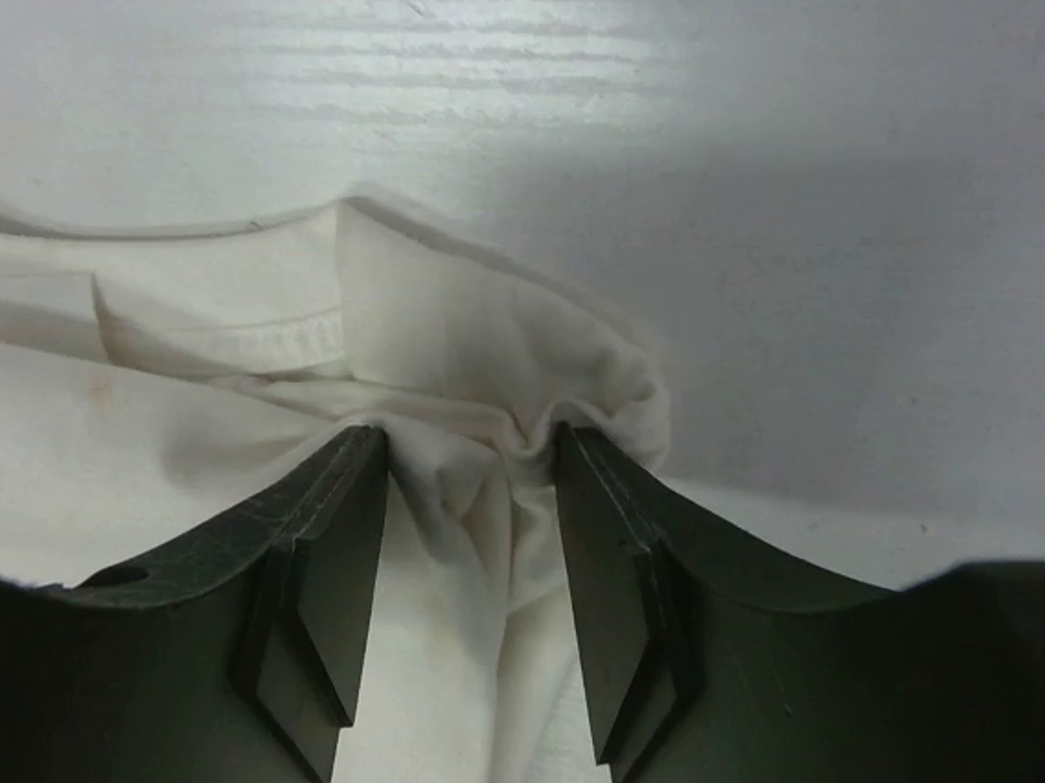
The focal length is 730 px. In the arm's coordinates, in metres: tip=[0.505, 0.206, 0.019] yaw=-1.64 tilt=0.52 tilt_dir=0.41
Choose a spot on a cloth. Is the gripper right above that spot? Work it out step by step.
Cloth: pixel (98, 392)
Where the gripper would land: (458, 434)
Gap right in the image ≈ -0.078 m
Gap up in the image ≈ 0.005 m
Image right, in the arm's axes = (cos(yaw), sin(yaw)) = (cos(-1.64), sin(-1.64)) = (-0.069, -0.998)
Image up, in the arm's axes = (-sin(yaw), cos(yaw)) = (0.998, -0.069)
Move = gap right × image right + gap up × image up = -0.078 × (-0.069, -0.998) + 0.005 × (0.998, -0.069) = (0.010, 0.077) m
Target = tip + move = (0.505, 0.206) + (0.010, 0.077) = (0.515, 0.283) m
Distance to move = √(0.010² + 0.077²) = 0.078 m
Lined up (within 0.02 m)? 0.078 ≥ 0.02, so no
